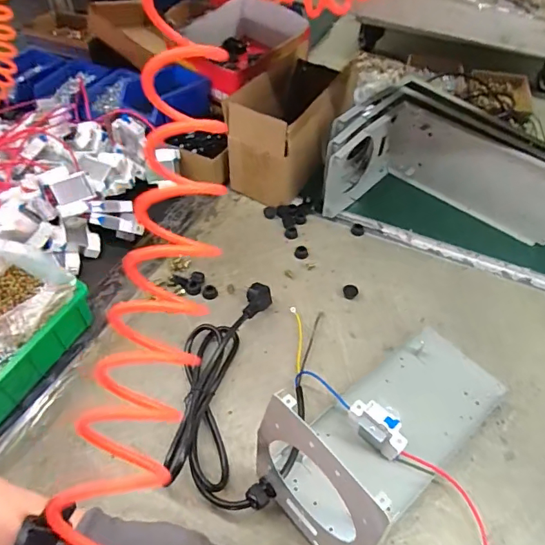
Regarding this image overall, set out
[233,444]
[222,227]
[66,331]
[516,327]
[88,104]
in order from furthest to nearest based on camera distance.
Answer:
[88,104], [222,227], [516,327], [66,331], [233,444]

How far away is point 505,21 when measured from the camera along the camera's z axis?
1.861ft

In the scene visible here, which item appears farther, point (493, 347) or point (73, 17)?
point (73, 17)

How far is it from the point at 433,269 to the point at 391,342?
0.611 feet

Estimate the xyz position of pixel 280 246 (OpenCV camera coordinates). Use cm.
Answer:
(1.5, -4.7, 83.5)

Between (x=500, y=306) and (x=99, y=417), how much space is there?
66.5 centimetres

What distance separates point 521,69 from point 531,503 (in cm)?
110.6

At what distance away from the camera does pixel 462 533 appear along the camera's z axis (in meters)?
0.531

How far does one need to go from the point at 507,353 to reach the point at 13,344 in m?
0.716

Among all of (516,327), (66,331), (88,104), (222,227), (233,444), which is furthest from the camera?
(88,104)

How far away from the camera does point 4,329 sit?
0.610 metres

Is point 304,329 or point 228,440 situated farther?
point 304,329

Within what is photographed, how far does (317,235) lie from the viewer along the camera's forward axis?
856 mm

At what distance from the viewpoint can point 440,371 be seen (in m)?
0.658

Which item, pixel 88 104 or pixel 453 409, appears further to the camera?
pixel 88 104

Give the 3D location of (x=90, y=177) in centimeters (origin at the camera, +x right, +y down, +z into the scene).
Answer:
(-31.4, -16.2, 81.1)

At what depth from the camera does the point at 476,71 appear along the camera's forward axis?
1198 mm

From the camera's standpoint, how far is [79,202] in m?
0.773

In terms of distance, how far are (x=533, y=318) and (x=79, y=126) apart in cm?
88.5

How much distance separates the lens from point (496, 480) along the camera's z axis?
58.1 cm

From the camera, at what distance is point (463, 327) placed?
0.732m

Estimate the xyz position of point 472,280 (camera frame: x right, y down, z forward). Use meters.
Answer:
(0.354, 0.015, 0.798)

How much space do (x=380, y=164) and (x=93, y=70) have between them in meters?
0.680
